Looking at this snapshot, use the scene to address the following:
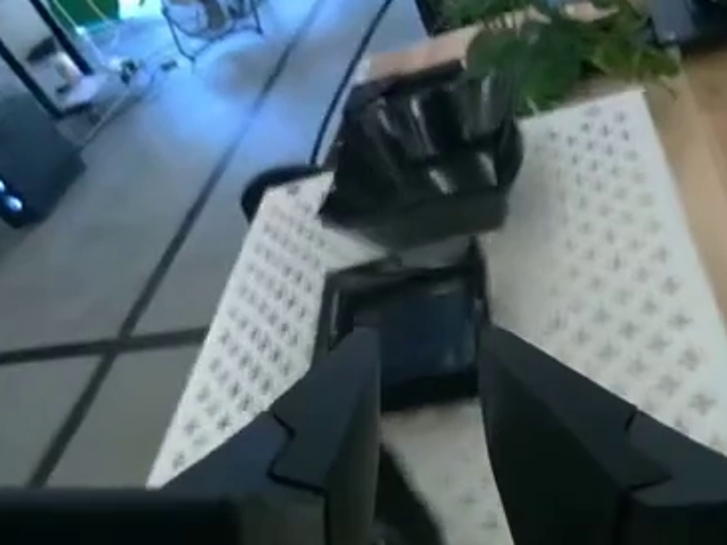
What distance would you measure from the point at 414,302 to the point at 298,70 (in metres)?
3.215

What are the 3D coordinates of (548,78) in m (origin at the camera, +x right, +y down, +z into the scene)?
(0.138, -0.145, 0.477)

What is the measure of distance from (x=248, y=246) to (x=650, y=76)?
0.399m

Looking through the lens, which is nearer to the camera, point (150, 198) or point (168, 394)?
point (168, 394)

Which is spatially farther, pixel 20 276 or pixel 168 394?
pixel 20 276

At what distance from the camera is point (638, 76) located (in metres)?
0.521

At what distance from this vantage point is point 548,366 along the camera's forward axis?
0.091m

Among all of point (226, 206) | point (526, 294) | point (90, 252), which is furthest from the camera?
point (90, 252)

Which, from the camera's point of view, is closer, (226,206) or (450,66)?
(450,66)

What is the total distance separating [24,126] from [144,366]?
194.0cm

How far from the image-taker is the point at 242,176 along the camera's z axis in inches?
104.53

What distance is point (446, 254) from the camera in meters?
0.248

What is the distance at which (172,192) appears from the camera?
110.59 inches

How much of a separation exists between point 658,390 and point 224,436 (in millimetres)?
162

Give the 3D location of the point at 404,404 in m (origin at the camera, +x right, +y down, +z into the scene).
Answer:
(0.014, 0.045, 0.224)

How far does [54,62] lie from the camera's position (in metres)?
3.965

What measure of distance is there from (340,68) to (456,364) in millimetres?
3032

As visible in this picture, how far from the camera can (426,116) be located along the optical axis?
0.321 meters

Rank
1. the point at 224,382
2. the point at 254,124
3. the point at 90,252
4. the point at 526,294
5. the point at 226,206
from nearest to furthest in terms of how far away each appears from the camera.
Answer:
the point at 526,294 → the point at 224,382 → the point at 226,206 → the point at 90,252 → the point at 254,124

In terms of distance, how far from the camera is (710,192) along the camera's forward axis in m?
0.432

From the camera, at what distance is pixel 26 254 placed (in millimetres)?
2967

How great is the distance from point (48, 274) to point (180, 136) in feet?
3.186

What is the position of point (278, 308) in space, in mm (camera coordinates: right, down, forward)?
(-40, 17, 309)
